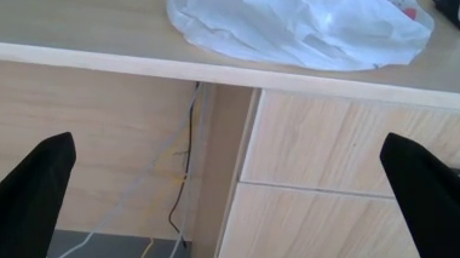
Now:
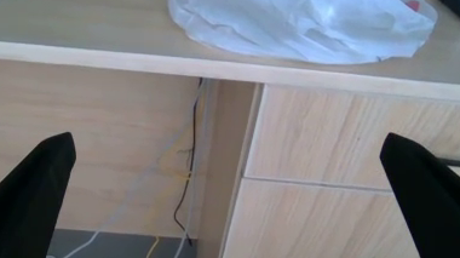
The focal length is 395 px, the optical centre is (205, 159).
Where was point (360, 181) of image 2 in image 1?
[355, 186]
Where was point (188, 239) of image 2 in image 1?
[182, 241]
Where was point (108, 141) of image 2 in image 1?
[104, 142]
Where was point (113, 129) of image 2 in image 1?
[109, 130]
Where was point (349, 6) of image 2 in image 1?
[347, 14]
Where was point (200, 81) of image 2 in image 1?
[197, 85]
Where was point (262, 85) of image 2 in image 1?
[259, 90]
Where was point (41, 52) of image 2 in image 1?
[39, 54]
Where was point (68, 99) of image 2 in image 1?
[64, 100]
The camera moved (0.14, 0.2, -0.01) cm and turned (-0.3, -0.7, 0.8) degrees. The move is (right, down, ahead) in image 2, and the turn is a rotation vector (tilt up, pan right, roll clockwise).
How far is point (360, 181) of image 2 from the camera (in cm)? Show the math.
In image 1: (355, 186)
Lens distortion: small
Corrected for the turn = (355, 186) rotated by (0.3, 0.7, -0.8) degrees = (361, 182)
Shift in x = 361 - 360 = 1 px, too small to triangulate
Depth ≈ 46.4 cm
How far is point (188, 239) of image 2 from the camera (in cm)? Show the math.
In image 1: (182, 241)
Lens distortion: small
Corrected for the turn = (182, 241) rotated by (0.3, 0.7, -0.8) degrees = (188, 239)
Shift in x = 188 - 188 = 0 px, too small to triangulate
Depth ≈ 133.9 cm
